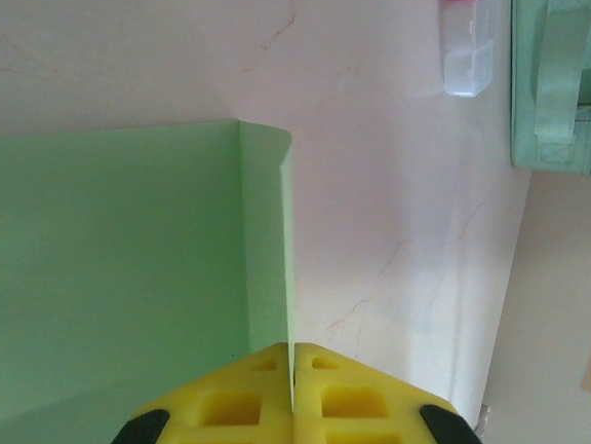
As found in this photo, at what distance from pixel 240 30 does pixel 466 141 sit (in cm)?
25.8

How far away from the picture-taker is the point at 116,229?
0.113m

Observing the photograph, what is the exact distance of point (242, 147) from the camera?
0.143 meters

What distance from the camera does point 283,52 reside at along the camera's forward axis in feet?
0.495

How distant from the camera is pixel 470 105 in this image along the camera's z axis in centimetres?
32.6

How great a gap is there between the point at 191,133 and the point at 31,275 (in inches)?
2.35

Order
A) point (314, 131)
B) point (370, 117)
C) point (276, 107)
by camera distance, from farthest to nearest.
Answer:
1. point (370, 117)
2. point (314, 131)
3. point (276, 107)

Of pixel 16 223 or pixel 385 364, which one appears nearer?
pixel 16 223

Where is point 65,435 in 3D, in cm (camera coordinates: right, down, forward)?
(-6.5, 6.0, 11.3)

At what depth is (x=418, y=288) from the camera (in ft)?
1.016

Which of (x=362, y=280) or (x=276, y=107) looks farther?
(x=362, y=280)

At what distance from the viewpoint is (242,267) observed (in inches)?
6.13

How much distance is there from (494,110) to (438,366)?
25.0 centimetres

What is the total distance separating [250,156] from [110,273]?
6.0 centimetres

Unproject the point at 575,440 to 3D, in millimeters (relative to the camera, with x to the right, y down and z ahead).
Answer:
(408, 318, 598)

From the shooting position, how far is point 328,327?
8.49 inches

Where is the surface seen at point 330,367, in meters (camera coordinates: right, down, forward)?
(0.007, 0.029, 0.080)

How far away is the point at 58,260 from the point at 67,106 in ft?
0.128

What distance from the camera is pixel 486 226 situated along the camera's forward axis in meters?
0.439

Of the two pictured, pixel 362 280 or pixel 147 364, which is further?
pixel 362 280

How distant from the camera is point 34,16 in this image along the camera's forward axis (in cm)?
8.8

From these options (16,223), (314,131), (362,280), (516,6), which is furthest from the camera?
(516,6)

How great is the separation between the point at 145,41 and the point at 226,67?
29 mm
